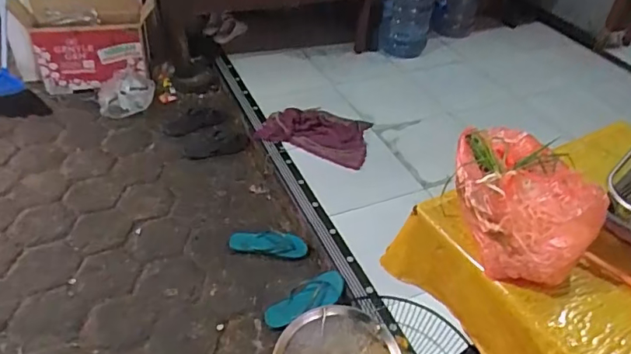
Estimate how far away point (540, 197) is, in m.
0.71
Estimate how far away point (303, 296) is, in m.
1.48
